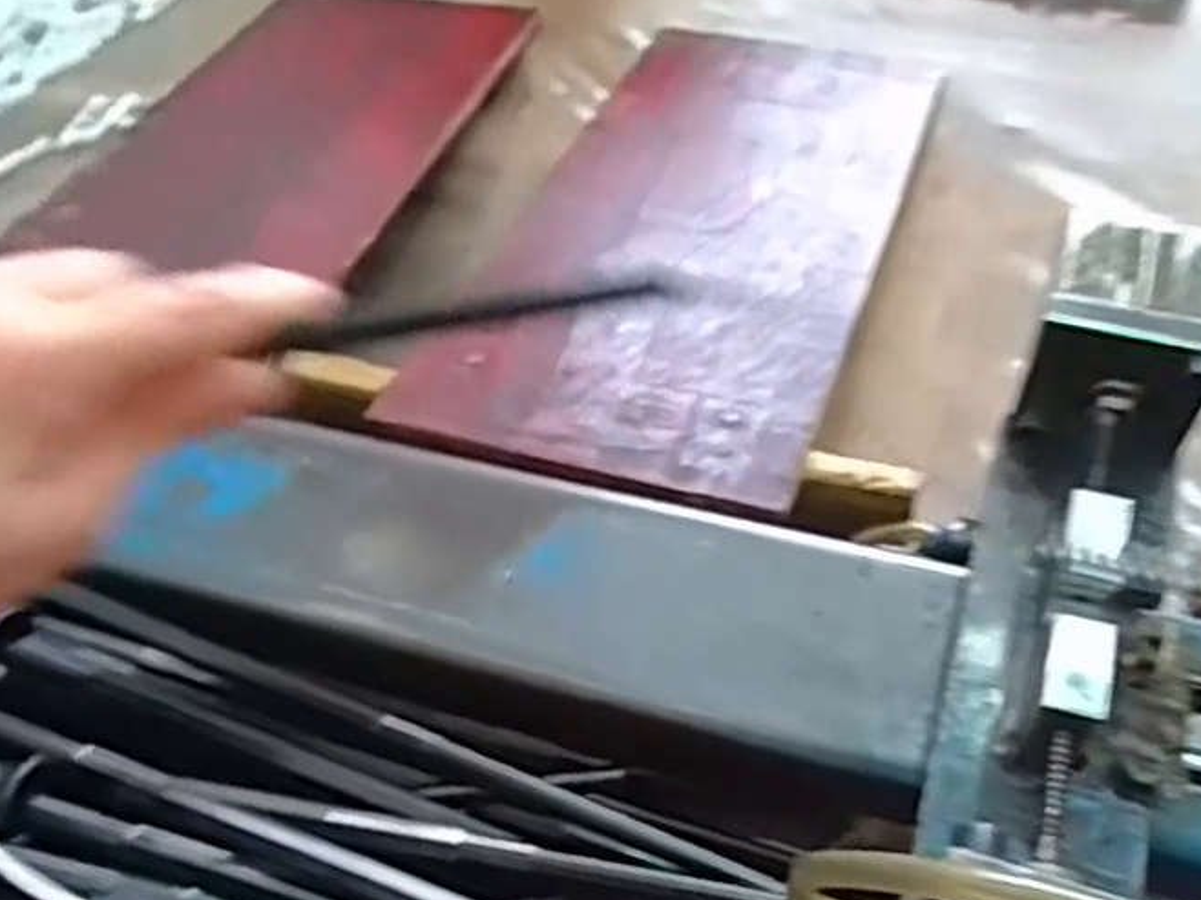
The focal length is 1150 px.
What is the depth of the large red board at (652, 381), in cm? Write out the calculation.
Edges: (736, 35), (575, 470)
Actual size ≈ 21.9 cm
Apparent size = √((736 − 575)² + (470 − 35)²) = 464 px
Distance from the camera = focal length × actual size / apparent size = 1150 × 21.9 / 464 = 54.3 cm
